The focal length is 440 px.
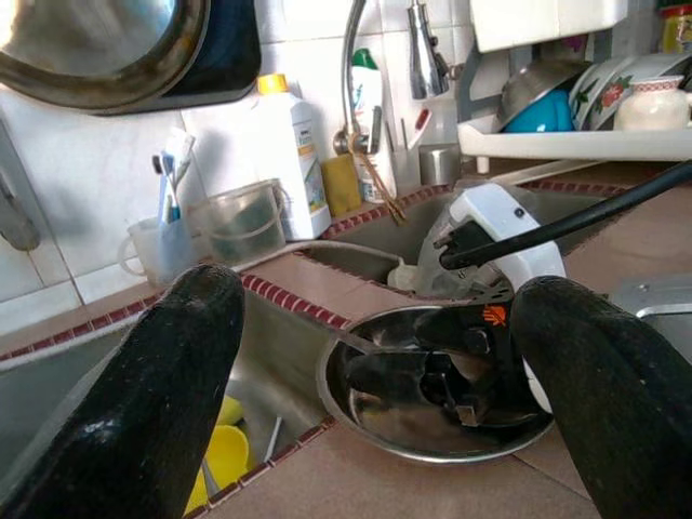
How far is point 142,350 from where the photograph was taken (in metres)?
0.066

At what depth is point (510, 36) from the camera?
688mm

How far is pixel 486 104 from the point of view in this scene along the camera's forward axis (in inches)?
33.68

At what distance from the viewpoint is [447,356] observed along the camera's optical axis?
0.250m

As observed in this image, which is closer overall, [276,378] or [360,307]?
[360,307]

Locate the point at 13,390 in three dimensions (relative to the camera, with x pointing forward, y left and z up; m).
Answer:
(0.443, 0.344, -0.138)

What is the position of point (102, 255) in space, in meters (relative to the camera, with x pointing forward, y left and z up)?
(0.553, 0.316, 0.002)

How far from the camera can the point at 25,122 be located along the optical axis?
482 mm

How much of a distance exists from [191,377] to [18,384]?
50.1cm

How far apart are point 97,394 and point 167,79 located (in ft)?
1.762

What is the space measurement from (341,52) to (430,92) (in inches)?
8.40

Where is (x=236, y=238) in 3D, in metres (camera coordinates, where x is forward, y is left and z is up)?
(0.538, 0.140, 0.023)

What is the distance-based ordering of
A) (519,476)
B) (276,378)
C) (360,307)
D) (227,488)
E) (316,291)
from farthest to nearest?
(276,378) → (316,291) → (360,307) → (227,488) → (519,476)

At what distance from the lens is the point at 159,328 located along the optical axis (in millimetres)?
71

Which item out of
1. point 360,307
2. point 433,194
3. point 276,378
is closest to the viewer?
point 360,307

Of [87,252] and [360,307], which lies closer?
[360,307]

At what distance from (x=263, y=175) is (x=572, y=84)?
56.2 centimetres

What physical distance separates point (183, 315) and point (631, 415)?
73 mm

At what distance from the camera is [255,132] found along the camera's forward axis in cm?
59.4

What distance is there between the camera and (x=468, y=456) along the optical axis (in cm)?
22.7

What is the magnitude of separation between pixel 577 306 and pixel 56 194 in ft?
1.922

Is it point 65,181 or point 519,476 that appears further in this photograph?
point 65,181

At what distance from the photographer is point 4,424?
1.455 ft
